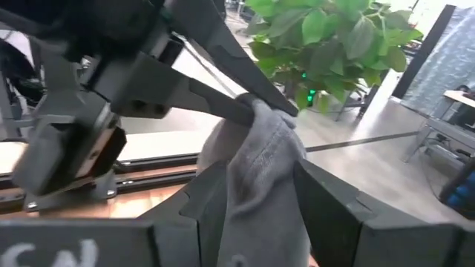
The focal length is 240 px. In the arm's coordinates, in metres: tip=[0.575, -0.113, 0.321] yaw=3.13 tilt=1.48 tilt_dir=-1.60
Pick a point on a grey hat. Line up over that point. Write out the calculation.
Grey hat: pixel (255, 167)
Where the gripper would land: (246, 214)
Error right in the image ≈ 0.000 m
Error up in the image ≈ 0.011 m
Image right, in the arm's axes = (cos(yaw), sin(yaw)) = (cos(3.13), sin(3.13)) = (-1.000, 0.012)
Image up, in the arm's axes = (-sin(yaw), cos(yaw)) = (-0.012, -1.000)
Move = error right × image right + error up × image up = 0.000 × (-1.000, 0.012) + 0.011 × (-0.012, -1.000) = (0.000, -0.011) m
Goal = tip + move = (0.575, -0.113) + (0.000, -0.011) = (0.575, -0.124) m
Length of the move = √(0.000² + (-0.011)²) = 0.011 m
Lined up before the move (within 0.02 m)? 0.011 < 0.02, so yes
